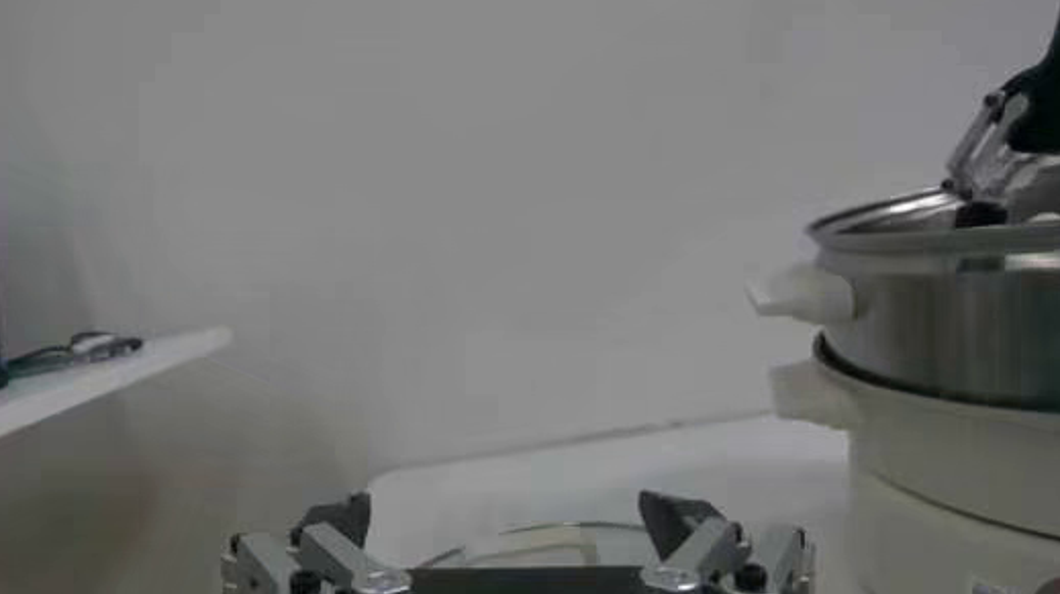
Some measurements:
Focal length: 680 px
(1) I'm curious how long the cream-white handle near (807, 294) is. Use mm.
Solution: Approximately 52mm.
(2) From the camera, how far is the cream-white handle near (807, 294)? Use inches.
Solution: Approximately 13.6in.
